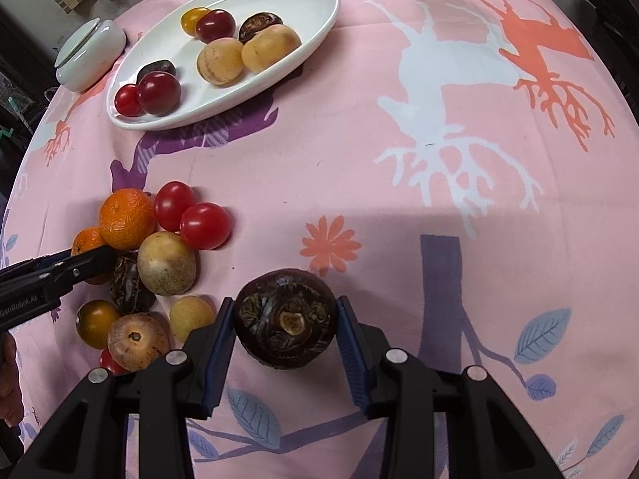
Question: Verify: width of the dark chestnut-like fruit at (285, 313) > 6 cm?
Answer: nope

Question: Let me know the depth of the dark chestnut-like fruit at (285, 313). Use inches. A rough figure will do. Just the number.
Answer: 4

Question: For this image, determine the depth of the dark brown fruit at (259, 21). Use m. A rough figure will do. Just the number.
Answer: 0.19

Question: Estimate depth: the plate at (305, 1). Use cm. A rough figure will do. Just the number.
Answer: 21

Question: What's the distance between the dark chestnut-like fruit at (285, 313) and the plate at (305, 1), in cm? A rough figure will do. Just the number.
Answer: 29

